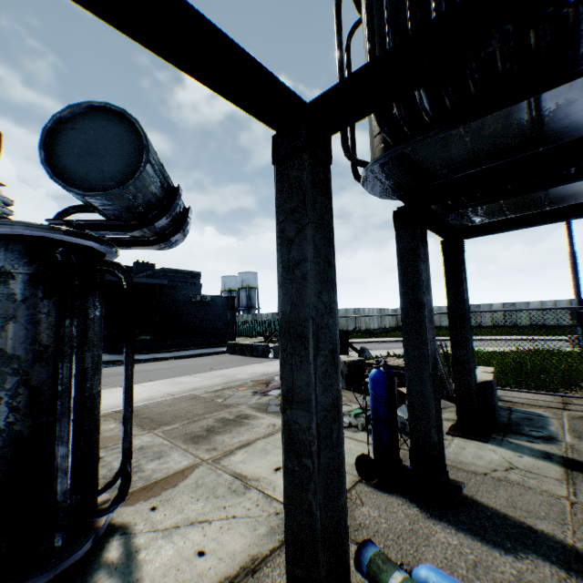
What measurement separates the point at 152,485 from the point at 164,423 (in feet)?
8.46

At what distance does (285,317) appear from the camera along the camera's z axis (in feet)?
6.69

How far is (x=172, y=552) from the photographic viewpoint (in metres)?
2.66

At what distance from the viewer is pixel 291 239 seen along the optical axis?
6.70 feet

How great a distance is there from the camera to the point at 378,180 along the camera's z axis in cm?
366

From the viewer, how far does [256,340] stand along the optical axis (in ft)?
109

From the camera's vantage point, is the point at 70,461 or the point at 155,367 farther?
the point at 155,367

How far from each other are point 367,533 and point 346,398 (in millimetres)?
4876

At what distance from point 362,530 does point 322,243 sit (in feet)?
9.32

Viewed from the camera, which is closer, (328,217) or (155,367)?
(328,217)

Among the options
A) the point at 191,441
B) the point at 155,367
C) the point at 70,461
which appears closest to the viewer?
the point at 70,461

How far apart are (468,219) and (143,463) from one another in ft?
22.2

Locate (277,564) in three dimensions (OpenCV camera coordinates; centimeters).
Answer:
(-12, 233, 249)

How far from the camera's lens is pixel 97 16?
52.1 inches

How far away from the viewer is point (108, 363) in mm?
17828

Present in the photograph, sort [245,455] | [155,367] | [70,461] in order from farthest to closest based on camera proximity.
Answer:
1. [155,367]
2. [245,455]
3. [70,461]

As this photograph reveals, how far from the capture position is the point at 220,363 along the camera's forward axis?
16.7m

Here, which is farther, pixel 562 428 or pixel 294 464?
pixel 562 428

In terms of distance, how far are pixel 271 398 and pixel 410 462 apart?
178 inches

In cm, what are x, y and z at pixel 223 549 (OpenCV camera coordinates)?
(-62, 237, 267)

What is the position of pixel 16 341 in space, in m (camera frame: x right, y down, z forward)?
(-2.27, 0.41, 2.41)

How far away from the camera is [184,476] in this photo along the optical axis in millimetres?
3977

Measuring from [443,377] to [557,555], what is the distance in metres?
5.37
